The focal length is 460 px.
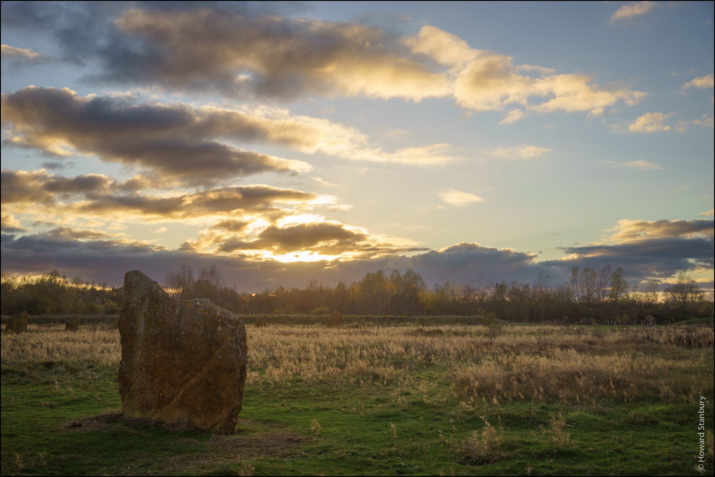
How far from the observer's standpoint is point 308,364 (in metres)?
21.8

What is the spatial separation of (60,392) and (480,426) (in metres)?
14.5

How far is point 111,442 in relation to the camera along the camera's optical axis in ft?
32.4

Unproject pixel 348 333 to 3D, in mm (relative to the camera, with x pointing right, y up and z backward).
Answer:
(-779, -8098, -39219)

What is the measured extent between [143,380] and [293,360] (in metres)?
12.7

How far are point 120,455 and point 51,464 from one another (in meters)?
1.17

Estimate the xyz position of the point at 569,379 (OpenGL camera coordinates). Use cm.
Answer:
(753, -499, -1630)

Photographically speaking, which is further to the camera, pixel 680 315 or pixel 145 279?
pixel 680 315

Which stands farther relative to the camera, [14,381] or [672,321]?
[672,321]

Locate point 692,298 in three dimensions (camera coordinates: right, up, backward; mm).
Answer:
(58223, -10445, -79812)

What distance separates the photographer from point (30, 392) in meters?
16.5

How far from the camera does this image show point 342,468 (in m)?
8.60

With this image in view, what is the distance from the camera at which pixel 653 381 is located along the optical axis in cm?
1573

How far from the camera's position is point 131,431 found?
420 inches

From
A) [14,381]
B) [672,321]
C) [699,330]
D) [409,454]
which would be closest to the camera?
[409,454]

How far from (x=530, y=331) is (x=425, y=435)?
38.7m

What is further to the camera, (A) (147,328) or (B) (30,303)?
(B) (30,303)

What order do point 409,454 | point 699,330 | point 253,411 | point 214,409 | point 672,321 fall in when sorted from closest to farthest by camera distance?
point 409,454 < point 214,409 < point 253,411 < point 699,330 < point 672,321

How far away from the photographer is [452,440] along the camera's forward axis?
10359mm

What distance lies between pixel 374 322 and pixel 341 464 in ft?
192

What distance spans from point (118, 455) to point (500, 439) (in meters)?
7.91

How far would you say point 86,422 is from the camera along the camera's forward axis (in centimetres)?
1141

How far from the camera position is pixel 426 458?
9.25m
